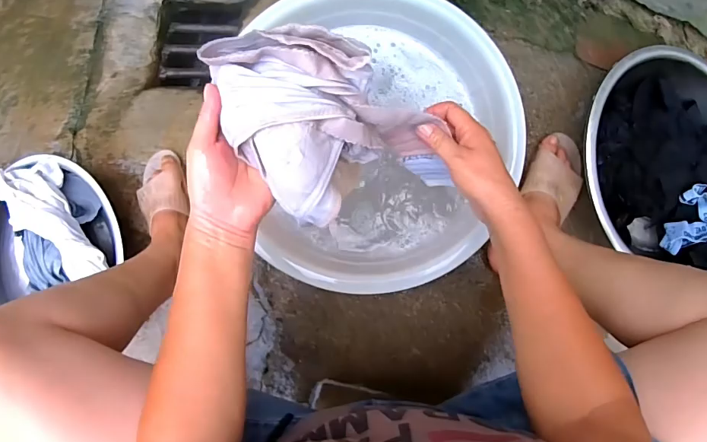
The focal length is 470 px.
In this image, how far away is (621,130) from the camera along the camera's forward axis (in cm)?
64.5

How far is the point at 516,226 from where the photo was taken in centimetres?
41.0

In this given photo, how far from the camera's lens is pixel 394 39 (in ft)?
2.071

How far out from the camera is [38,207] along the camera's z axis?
67.4cm

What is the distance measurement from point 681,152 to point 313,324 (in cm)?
65.6

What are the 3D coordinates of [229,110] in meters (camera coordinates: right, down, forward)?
(-0.097, -0.089, 0.359)

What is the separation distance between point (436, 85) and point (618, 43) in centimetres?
37.8

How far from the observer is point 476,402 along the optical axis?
476mm

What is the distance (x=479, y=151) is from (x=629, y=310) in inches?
8.67

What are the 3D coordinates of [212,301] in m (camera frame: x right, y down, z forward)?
(-0.113, 0.064, 0.364)

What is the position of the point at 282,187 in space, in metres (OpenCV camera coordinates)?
(-0.057, -0.027, 0.374)

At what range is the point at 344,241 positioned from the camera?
25.14 inches

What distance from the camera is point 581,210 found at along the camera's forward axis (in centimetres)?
71.8

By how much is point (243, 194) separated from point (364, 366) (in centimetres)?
45.8

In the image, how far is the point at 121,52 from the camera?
818 millimetres

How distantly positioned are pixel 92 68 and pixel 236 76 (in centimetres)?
67.0

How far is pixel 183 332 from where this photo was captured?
1.160 feet

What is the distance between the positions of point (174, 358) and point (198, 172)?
6.01 inches
